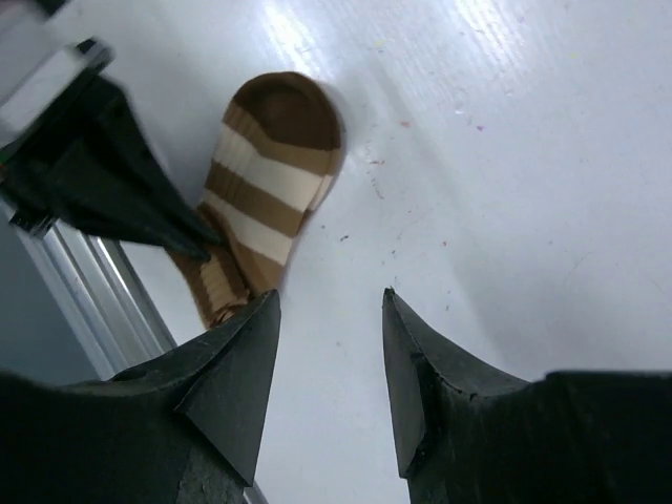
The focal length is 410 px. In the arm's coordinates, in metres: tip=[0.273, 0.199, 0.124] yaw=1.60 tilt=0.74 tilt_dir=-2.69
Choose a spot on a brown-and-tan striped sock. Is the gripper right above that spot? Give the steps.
Brown-and-tan striped sock: at (278, 156)
Going straight down, the gripper lands at: (403, 244)
Error right in the picture ~ -0.082 m
Error up in the picture ~ 0.052 m
Picture right, in the arm's axes = (cos(yaw), sin(yaw)) = (cos(1.60), sin(1.60)) = (-0.029, 1.000)
Picture up, in the arm's axes = (-sin(yaw), cos(yaw)) = (-1.000, -0.029)
Move = error right * picture right + error up * picture up = -0.082 * (-0.029, 1.000) + 0.052 * (-1.000, -0.029) = (-0.050, -0.084) m
Target = tip + move = (0.273, 0.199) + (-0.050, -0.084) = (0.223, 0.115) m
Length of the move = sqrt((-0.050)**2 + (-0.084)**2) = 0.098 m
Lined up (within 0.02 m)? 0.098 >= 0.02, so no
